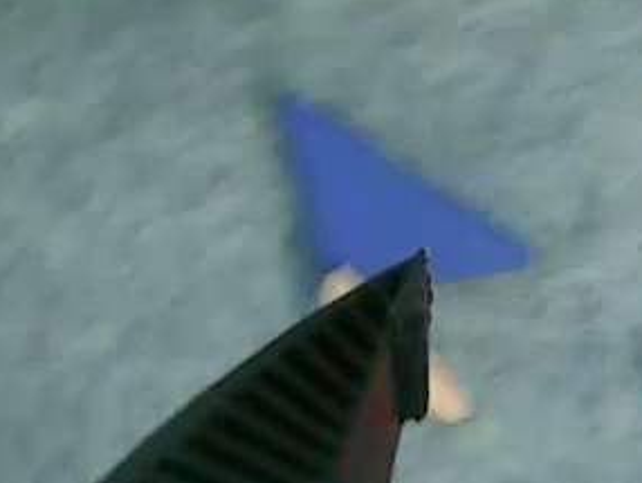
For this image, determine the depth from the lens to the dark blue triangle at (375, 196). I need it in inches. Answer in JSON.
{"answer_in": 9}
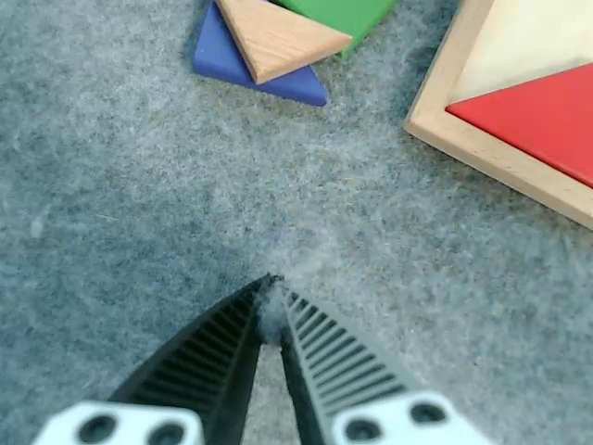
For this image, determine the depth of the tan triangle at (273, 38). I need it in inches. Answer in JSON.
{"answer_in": 5}
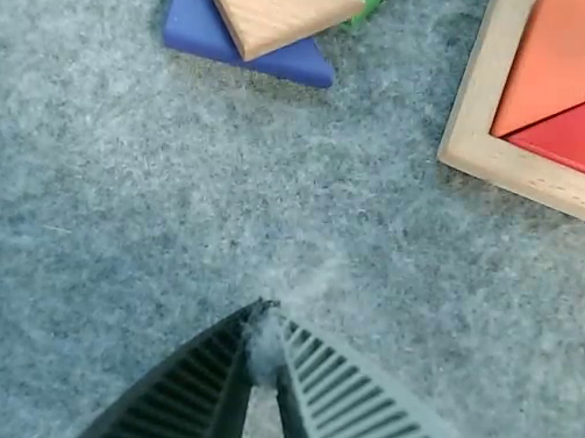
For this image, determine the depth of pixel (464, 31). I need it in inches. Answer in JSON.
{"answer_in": 6}
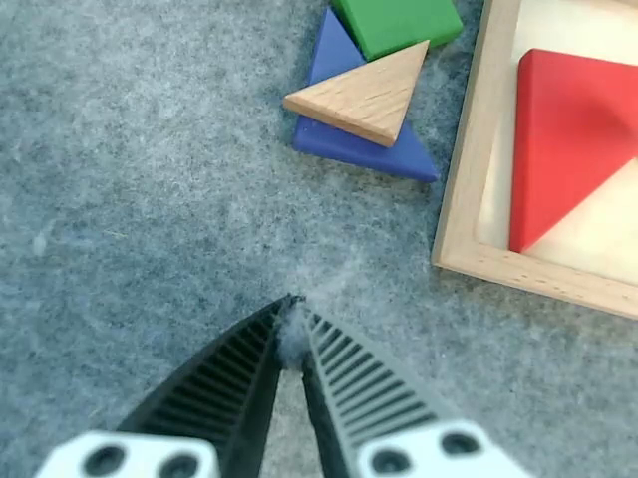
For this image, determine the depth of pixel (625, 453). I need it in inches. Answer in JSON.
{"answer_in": 6}
